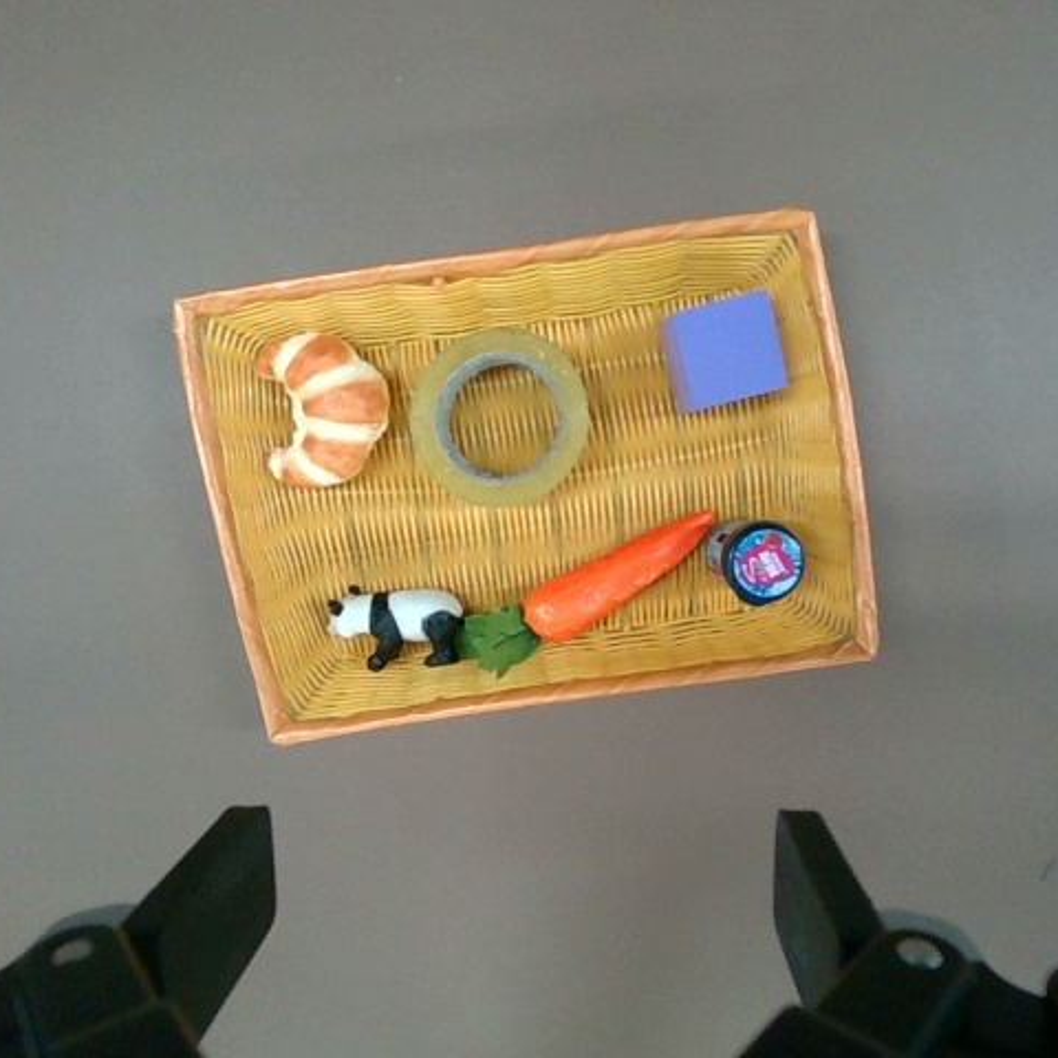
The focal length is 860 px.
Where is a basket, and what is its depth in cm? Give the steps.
Location: (774, 457)
Edge pixels: (218, 522), (854, 429)
Apparent size = sqrt((854 - 218)^2 + (522 - 429)^2) = 643 px
Real size: about 39.9 cm
Distance = focal length * real size / apparent size = 860 * 39.9 / 643 = 53.4 cm
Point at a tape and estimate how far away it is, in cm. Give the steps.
Location: (486, 351)
Edge pixels: (411, 417), (587, 417)
Apparent size = 587 - 411 = 176 px
Real size: about 11.0 cm
Distance = focal length * real size / apparent size = 860 * 11.0 / 176 = 53.8 cm
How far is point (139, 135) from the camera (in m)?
0.565
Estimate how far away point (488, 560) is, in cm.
59.3
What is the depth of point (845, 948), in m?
0.113
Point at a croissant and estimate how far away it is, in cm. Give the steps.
Location: (338, 395)
Edge pixels: (314, 334), (335, 484)
Apparent size = sqrt((335 - 314)^2 + (484 - 334)^2) = 151 px
Real size: about 9.6 cm
Distance = focal length * real size / apparent size = 860 * 9.6 / 151 = 54.7 cm
